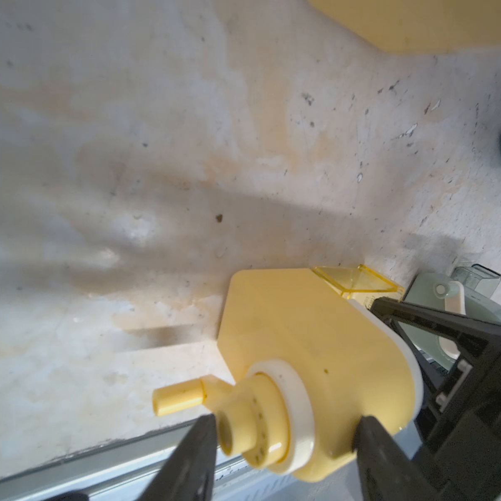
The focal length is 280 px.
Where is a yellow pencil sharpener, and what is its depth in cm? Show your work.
Pixel: (311, 338)
Endpoints: (222, 313), (396, 432)
Apparent span = √((396 - 222)² + (432 - 313)²) = 211 px
Real span ≈ 8.7 cm
Distance from the camera = focal length × real span / apparent span = 280 × 8.7 / 211 = 11.5 cm
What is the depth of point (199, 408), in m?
0.170
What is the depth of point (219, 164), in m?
0.110
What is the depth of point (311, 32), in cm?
10.6
